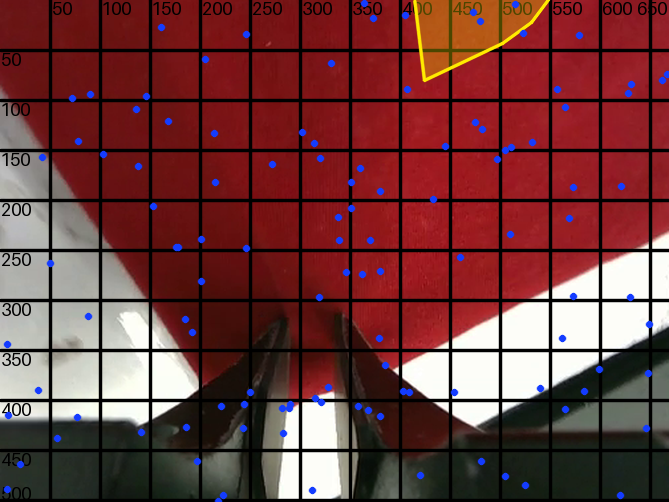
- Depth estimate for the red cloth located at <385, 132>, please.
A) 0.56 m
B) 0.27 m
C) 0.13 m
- C)
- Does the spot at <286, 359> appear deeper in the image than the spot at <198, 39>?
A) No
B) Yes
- B)
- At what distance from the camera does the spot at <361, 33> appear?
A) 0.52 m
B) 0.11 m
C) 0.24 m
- B)
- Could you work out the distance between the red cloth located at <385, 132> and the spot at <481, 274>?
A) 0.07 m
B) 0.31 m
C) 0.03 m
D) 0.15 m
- A)
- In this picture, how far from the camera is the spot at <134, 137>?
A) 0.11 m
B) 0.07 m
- A)
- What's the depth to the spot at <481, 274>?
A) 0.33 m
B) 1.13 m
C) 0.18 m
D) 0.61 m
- C)
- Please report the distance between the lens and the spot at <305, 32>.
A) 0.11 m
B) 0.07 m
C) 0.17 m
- A)
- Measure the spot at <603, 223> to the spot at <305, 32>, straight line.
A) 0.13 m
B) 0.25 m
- A)
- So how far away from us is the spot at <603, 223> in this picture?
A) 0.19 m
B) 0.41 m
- A)
